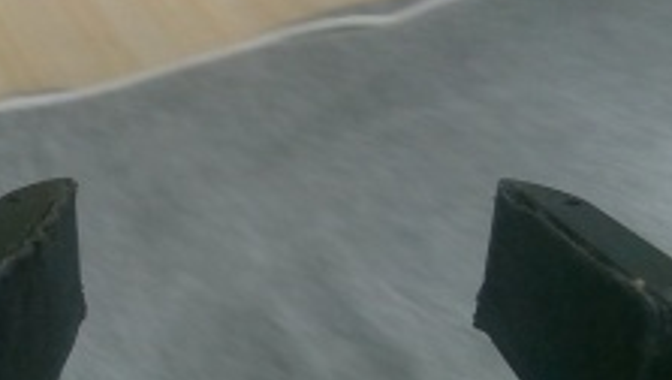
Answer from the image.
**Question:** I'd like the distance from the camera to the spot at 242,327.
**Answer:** It's roughly 137 mm from the lens.

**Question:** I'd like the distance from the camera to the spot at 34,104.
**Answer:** It's roughly 165 mm from the lens.

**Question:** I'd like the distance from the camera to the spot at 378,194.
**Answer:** It's roughly 159 mm from the lens.

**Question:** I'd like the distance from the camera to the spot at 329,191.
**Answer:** It's roughly 158 mm from the lens.

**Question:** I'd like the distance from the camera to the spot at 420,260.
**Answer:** It's roughly 151 mm from the lens.

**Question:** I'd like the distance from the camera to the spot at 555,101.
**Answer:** It's roughly 181 mm from the lens.

